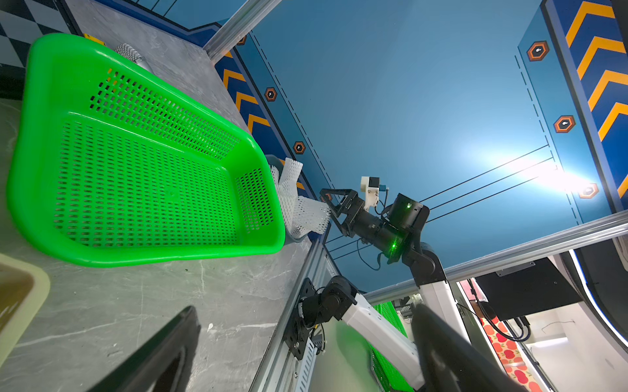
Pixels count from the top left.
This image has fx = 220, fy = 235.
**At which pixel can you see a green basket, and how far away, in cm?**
x=143, y=251, 22.5 cm

